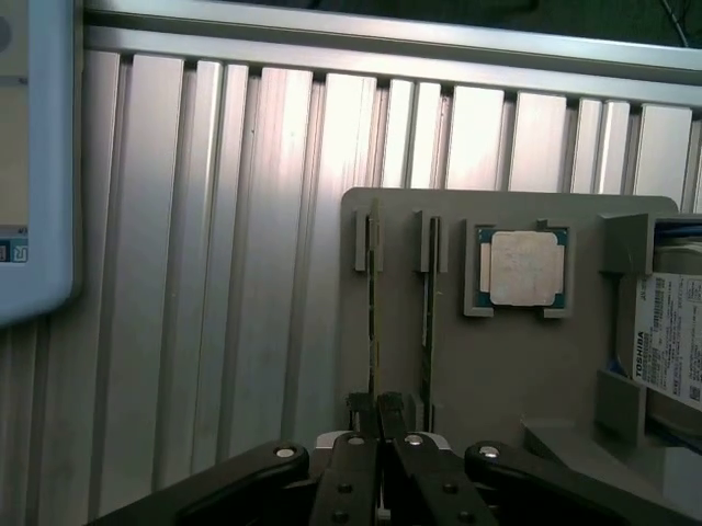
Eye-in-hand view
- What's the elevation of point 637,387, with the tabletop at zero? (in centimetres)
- 4.3 cm.
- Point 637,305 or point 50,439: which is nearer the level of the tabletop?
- Point 50,439.
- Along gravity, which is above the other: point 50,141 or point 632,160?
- Point 50,141.
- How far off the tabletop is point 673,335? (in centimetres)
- 6.0 cm.
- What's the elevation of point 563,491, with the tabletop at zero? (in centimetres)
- 18.7 cm.
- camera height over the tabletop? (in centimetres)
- 26.9 cm.
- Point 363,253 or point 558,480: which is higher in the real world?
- Point 558,480.
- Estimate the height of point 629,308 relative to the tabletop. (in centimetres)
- 2.6 cm.
